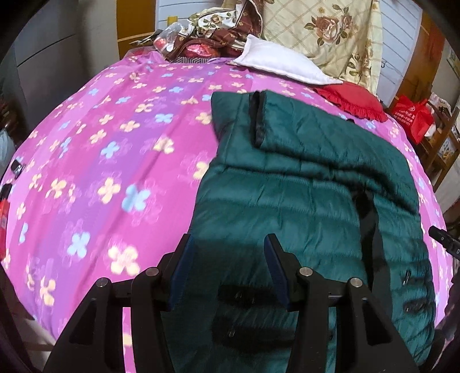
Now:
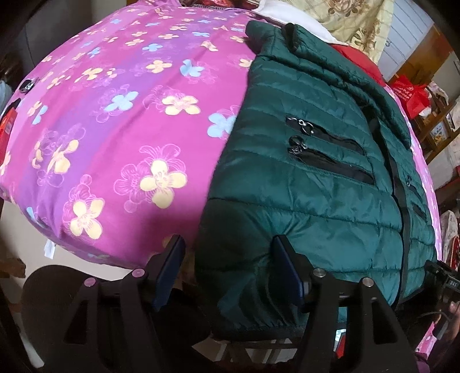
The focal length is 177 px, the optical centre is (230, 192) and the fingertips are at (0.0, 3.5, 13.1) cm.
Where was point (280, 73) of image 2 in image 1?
[231, 198]
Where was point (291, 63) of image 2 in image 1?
[253, 168]
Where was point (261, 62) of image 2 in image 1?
[210, 181]
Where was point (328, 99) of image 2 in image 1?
[301, 219]
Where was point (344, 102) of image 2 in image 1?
[325, 209]
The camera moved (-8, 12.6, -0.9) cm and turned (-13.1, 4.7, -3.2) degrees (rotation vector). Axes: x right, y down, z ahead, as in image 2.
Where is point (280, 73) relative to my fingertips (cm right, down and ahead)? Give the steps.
Match in image 1: (231, 198)
Lens distortion: too large to triangulate
Depth by eye ≈ 19.3 cm
Right of the camera ≈ 6.8 cm
Down from the camera ≈ -16.2 cm
From the fingertips = (right, down, depth) - fingertips = (6.8, -16.2, 19.3) - (0.0, 3.5, 13.1) = (6.8, -19.7, 6.2) cm
Between the fingers? no
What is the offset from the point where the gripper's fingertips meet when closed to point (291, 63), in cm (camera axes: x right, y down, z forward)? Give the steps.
Match in image 1: (253, 168)
Lens distortion: too large to triangulate
Depth by eye ≈ 20.7 cm
Right of the camera ≈ 9.5 cm
Down from the camera ≈ -19.9 cm
From the fingertips = (right, down, depth) - fingertips = (9.5, -19.9, 20.7) - (0.0, 3.5, 13.1) = (9.5, -23.4, 7.6) cm
Between the fingers? no
